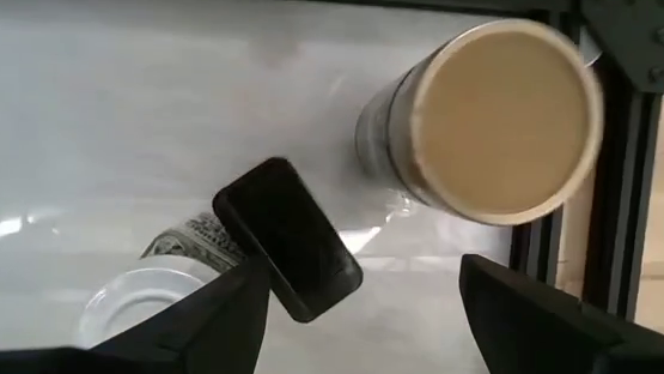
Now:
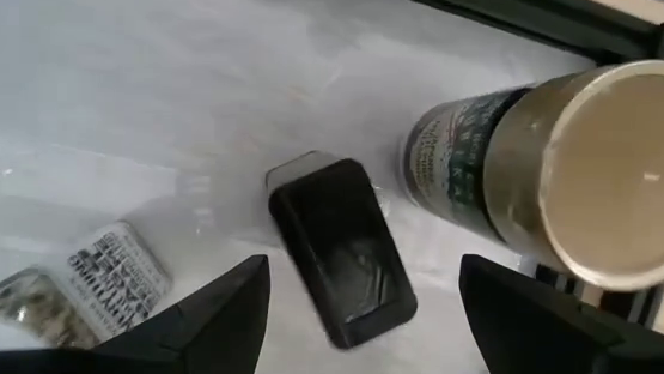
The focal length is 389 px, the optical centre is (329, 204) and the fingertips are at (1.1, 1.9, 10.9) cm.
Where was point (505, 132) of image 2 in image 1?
[397, 108]
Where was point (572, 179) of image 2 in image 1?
[446, 137]
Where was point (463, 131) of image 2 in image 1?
[377, 115]
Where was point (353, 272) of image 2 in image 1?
[297, 253]
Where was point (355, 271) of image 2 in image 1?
[300, 252]
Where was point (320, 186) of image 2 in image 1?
[253, 186]
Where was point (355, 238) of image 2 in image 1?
[293, 225]
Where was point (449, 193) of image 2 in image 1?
[382, 169]
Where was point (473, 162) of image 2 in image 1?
[384, 139]
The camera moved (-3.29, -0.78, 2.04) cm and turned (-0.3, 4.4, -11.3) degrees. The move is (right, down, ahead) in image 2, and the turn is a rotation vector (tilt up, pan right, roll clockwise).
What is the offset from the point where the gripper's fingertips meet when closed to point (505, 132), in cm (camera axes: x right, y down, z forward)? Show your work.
Match in image 1: (397, 108)
Lens distortion: small
Corrected for the turn = (397, 108) rotated by (0.3, -4.4, 11.3) degrees = (384, 119)
Shift in x = 384 - 505 = -121 px
Pixels from centre = 384 - 329 = 55 px
Depth = (focal length * move right - pixels from centre * move ahead) / shift = (389 * (-3.29) - 55 * 2.04) / (-121) = (-1279.81 - 112.2) / (-121) = -1392.01 / (-121) = 11.5 cm
Right of the camera = (x - centre x) * depth / focal length = (505 - 329) * 11.5 / 389 = 5.2 cm
Down from the camera = (y - centre y) * depth / focal length = (132 - 204) * 11.5 / 389 = -2.1 cm
From the fingertips = (right, down, depth) - fingertips = (5.2, -2.1, 11.5) - (1.1, 1.9, 10.9) = (4.1, -4.0, 0.6) cm
Between the fingers? no
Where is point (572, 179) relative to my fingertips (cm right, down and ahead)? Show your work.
Match in image 1: (446, 137)
Lens distortion: small
Corrected for the turn = (446, 137) rotated by (0.3, -4.4, 11.3) degrees = (425, 157)
Shift in x = 425 - 572 = -147 px
Pixels from centre = 425 - 329 = 96 px
Depth = (focal length * move right - pixels from centre * move ahead) / shift = (389 * (-3.29) - 96 * 2.04) / (-147) = (-1279.81 - 195.84) / (-147) = -1475.65 / (-147) = 10.0 cm
Right of the camera = (x - centre x) * depth / focal length = (572 - 329) * 10.0 / 389 = 6.2 cm
Down from the camera = (y - centre y) * depth / focal length = (179 - 204) * 10.0 / 389 = -0.6 cm
From the fingertips = (right, down, depth) - fingertips = (6.2, -0.6, 10.0) - (1.1, 1.9, 10.9) = (5.1, -2.5, -0.9) cm
Between the fingers? no
